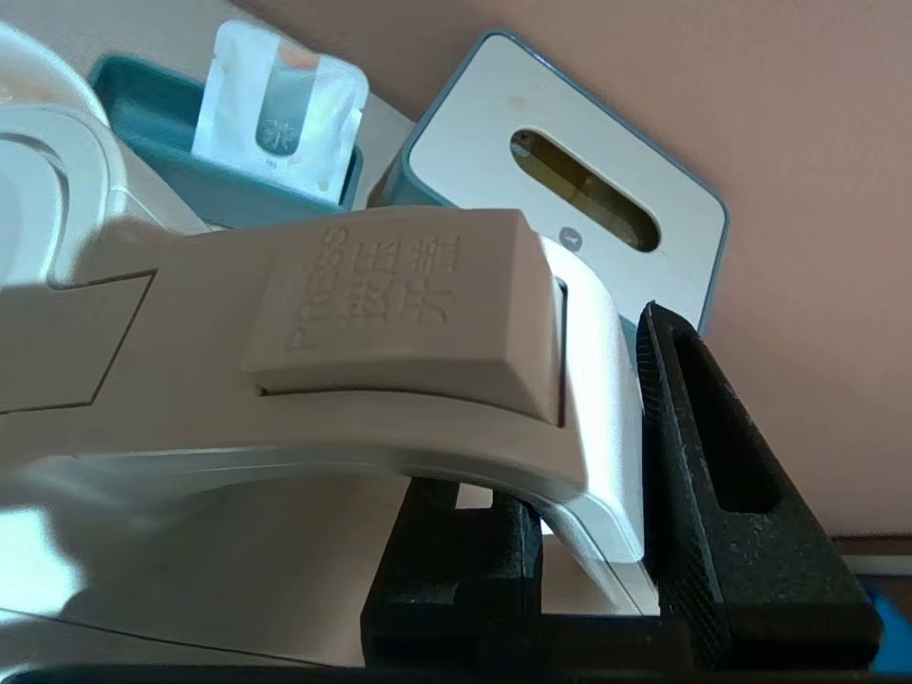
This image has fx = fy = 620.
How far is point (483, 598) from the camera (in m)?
0.074
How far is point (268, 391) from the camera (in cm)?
7.5
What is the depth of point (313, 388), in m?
0.073
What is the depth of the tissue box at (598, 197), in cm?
31.4
